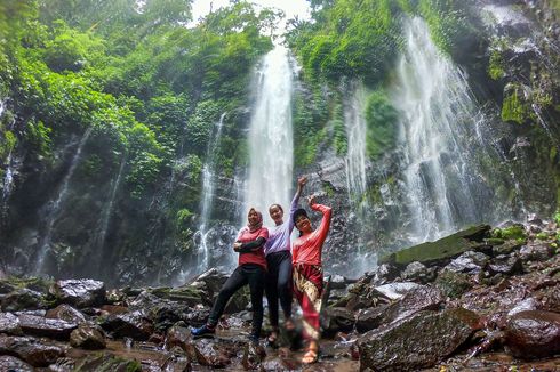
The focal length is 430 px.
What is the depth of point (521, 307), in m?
4.398
